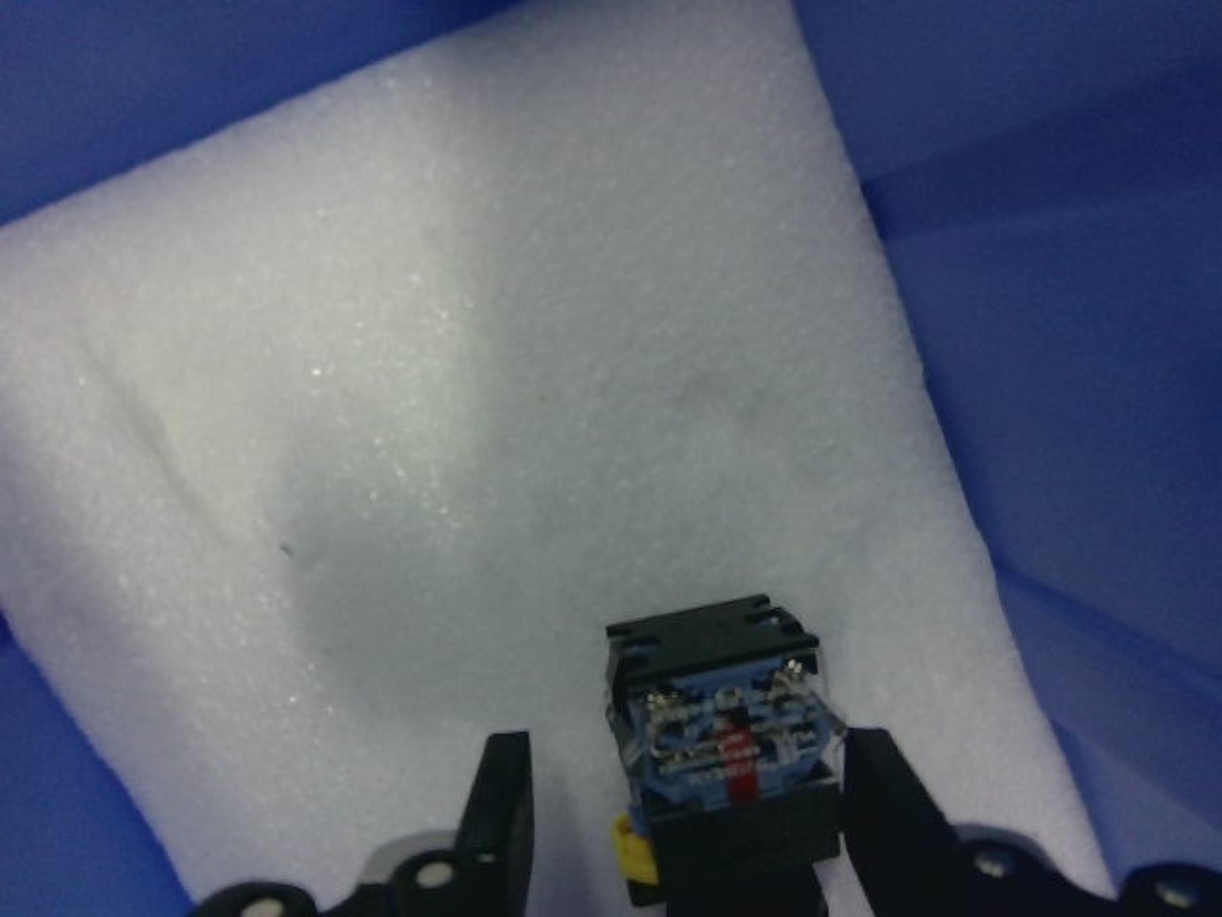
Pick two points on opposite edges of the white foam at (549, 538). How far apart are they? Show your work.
Actual size ≈ 17.0 cm
Endpoints: (72, 711), (927, 403)
Apparent size = √((927 − 72)² + (711 − 403)²) = 909 px
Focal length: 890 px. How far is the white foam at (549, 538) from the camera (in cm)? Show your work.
Depth = focal length × actual size ÷ apparent size = 890 × 17.0 ÷ 909 = 16.6 cm
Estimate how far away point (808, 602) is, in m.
0.177
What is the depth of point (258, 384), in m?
0.158
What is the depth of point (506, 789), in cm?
13.4
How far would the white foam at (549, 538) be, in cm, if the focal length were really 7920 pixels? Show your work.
Depth = focal length × actual size ÷ apparent size = 7920 × 17.0 ÷ 909 = 148.1 cm
